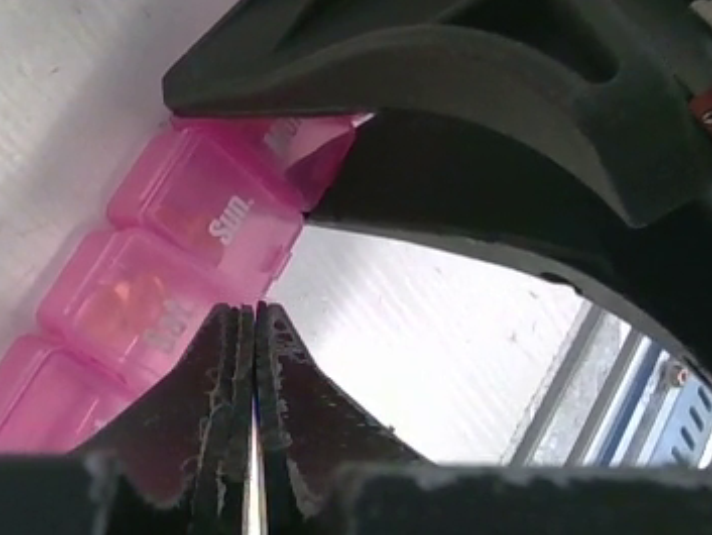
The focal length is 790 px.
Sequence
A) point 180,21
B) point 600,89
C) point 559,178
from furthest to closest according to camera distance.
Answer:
point 180,21 > point 559,178 > point 600,89

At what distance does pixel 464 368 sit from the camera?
27.1 centimetres

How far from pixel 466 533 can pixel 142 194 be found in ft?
0.472

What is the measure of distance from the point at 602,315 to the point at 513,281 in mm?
65

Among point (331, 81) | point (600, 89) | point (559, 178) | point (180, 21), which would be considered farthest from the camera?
point (180, 21)

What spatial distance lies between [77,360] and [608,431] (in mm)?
246

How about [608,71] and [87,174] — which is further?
[87,174]

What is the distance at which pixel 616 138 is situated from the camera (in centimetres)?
8.9

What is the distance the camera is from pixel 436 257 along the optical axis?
25.8 centimetres

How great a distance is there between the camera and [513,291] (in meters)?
0.286

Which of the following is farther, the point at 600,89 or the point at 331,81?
the point at 331,81

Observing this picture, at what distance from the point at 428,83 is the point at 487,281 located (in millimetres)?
164

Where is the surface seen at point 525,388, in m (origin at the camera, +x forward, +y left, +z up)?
(0.295, -0.059, -0.043)

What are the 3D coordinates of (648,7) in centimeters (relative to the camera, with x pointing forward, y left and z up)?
(11.5, -4.1, 3.7)

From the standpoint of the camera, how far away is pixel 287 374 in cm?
10.4

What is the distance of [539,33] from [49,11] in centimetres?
11.1

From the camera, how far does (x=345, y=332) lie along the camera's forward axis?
0.768 ft

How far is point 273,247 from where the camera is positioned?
18.5 cm

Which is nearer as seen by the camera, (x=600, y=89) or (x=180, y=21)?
(x=600, y=89)

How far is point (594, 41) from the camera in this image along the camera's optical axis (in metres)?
0.092

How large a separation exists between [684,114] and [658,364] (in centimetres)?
29.2

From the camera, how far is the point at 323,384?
0.102 metres

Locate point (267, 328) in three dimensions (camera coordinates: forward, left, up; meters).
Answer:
(0.125, 0.014, -0.009)
